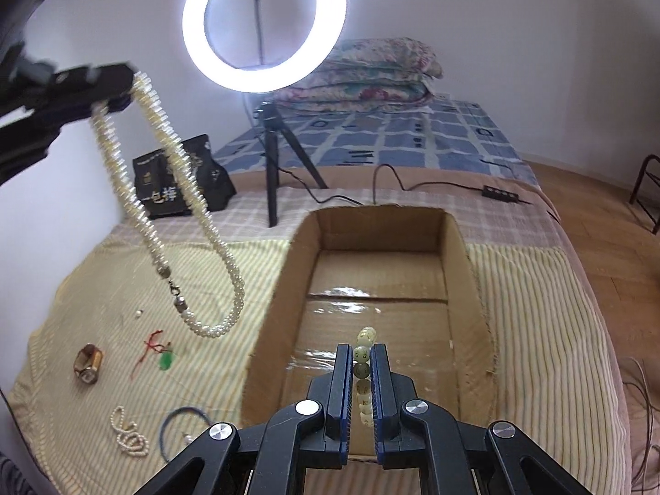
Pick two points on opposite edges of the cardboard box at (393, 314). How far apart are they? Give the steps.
Actual span ≈ 18.2 cm
Opposite edges: (266, 314), (483, 315)
Span in the image = √((483 − 266)² + (315 − 314)²) = 217 px
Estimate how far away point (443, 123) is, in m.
0.879
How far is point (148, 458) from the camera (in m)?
0.181
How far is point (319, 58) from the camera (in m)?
0.281
